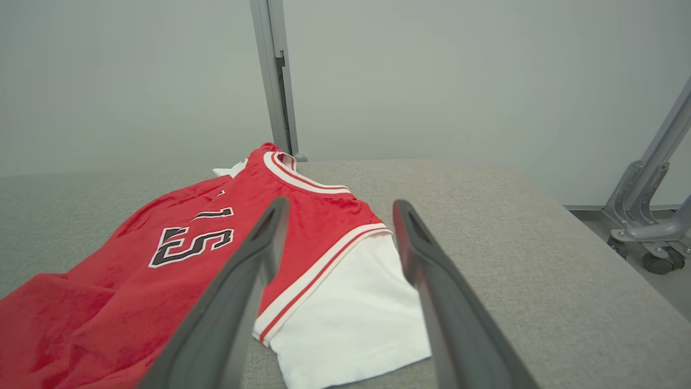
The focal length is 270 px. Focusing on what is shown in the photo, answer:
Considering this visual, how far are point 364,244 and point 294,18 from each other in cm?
53.1

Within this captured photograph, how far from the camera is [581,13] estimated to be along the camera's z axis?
517 millimetres

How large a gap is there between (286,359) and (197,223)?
0.146m

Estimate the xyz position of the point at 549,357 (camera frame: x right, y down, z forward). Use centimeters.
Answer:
(14.4, 11.8, 17.7)

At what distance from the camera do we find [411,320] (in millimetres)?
198

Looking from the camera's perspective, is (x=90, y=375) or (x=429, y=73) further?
(x=429, y=73)

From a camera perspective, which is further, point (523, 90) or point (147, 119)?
point (147, 119)

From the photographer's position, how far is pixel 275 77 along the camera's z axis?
0.626 m

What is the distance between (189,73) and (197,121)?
119 millimetres

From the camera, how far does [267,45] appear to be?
1.927 ft

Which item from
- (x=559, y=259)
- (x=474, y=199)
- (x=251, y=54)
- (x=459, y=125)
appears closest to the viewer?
(x=559, y=259)

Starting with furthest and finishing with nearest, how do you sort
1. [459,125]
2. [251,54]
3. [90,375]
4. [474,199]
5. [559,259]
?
1. [459,125]
2. [251,54]
3. [474,199]
4. [559,259]
5. [90,375]

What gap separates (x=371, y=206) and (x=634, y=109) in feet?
2.479

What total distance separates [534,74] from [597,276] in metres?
0.530

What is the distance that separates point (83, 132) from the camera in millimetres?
687

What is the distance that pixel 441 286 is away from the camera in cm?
7.1

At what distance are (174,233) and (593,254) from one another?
16.24 inches

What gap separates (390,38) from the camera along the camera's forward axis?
573mm

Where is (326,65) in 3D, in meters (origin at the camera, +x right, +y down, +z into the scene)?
(-0.040, -0.288, 0.607)

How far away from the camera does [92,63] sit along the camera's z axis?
594mm

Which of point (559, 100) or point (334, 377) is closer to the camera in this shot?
point (334, 377)

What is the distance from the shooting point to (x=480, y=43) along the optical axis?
22.37 inches

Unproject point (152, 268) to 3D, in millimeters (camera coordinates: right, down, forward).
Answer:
(-149, 61, 202)
